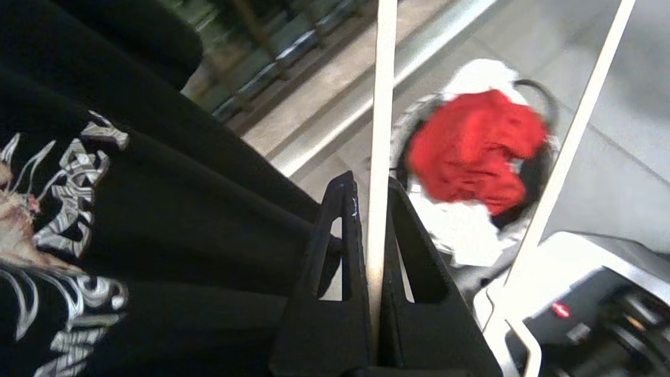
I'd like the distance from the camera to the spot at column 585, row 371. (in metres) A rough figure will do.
About 0.78 m.

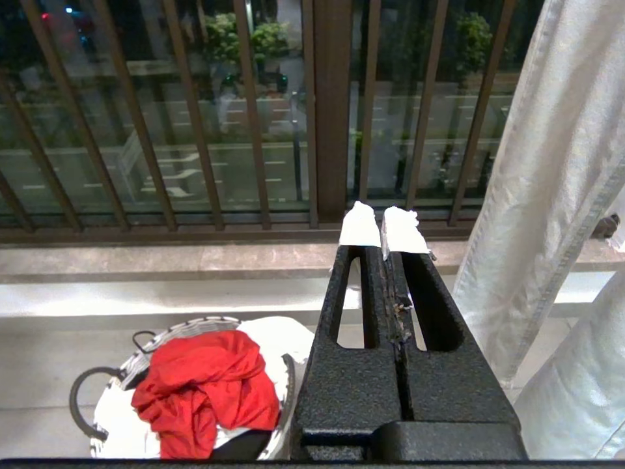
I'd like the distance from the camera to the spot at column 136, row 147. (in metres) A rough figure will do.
About 1.01 m.

